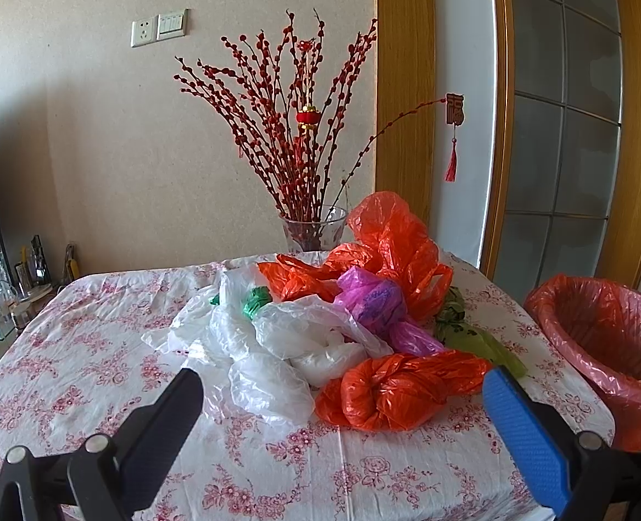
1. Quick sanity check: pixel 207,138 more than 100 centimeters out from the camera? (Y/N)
N
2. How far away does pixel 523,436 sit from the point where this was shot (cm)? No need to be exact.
7
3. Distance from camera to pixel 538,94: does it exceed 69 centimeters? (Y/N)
Y
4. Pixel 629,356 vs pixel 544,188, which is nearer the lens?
pixel 629,356
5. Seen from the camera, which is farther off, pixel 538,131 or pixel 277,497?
pixel 538,131
